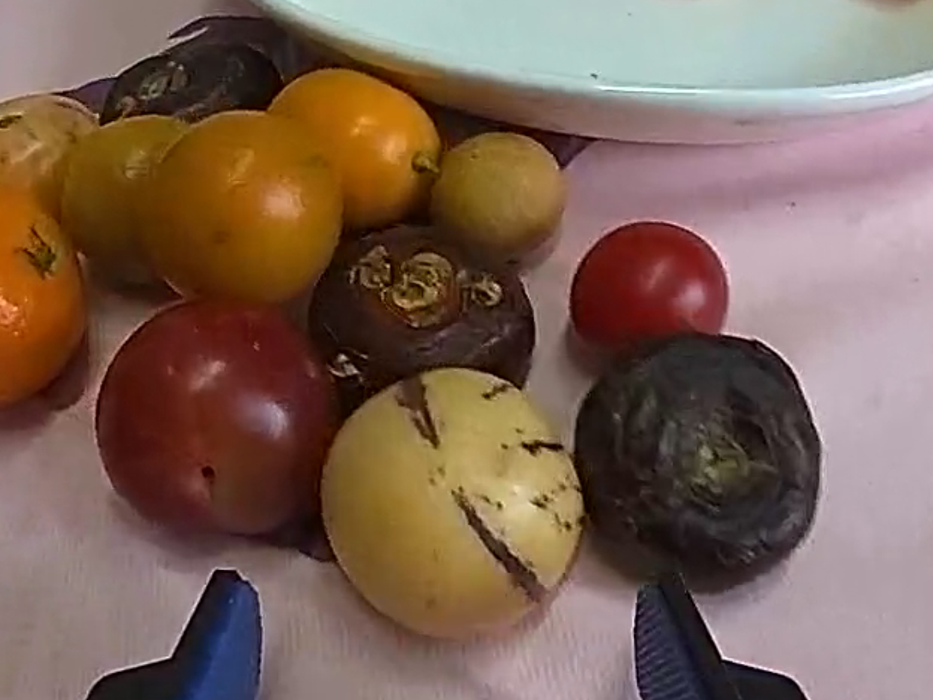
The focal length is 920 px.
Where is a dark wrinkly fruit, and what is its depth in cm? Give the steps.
Pixel: (697, 459)
Edges: (668, 336), (730, 584)
Apparent size = √((730 − 668)² + (584 − 336)²) = 256 px
Actual size ≈ 4.1 cm
Distance from the camera = focal length × actual size ÷ apparent size = 920 × 4.1 ÷ 256 = 14.7 cm
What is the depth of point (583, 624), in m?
0.143
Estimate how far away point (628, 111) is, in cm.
17.8
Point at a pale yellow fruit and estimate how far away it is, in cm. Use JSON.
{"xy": [455, 501], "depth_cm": 12.6}
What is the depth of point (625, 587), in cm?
14.7
